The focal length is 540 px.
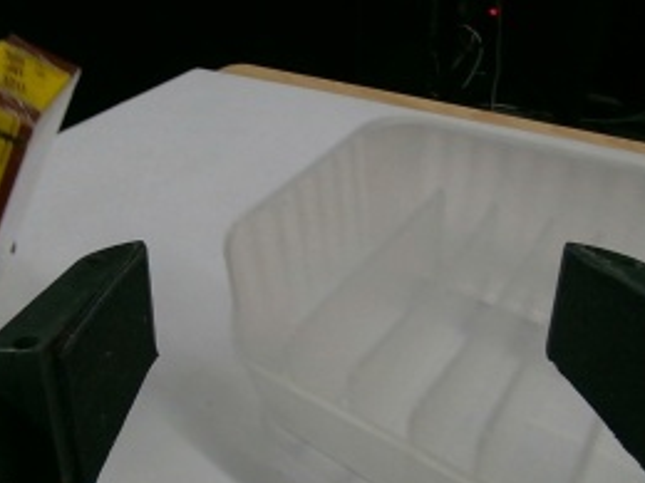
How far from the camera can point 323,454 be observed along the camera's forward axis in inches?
8.86

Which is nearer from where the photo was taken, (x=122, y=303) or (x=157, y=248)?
(x=122, y=303)

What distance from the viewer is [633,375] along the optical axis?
81 millimetres

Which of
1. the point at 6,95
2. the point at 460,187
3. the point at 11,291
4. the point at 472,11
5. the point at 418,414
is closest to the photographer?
the point at 6,95

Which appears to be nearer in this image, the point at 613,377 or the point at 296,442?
the point at 613,377

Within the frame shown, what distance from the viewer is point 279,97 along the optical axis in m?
0.537

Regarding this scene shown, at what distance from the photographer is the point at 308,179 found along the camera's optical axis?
239 millimetres

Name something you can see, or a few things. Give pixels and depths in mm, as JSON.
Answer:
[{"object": "tray", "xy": [524, 241], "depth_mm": 260}]

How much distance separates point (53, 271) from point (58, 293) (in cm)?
30.2

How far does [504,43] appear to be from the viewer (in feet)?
6.160

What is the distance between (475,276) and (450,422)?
10.0 cm

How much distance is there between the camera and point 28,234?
379mm

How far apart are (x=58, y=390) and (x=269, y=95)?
0.511 metres

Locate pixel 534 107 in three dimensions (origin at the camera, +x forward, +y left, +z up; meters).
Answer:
(1.771, -0.684, 0.433)

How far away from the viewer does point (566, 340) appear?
0.098m

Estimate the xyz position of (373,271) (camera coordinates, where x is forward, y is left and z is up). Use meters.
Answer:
(0.233, -0.022, -0.013)

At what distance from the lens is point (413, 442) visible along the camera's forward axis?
0.174 meters

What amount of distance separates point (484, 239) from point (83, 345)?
0.232m
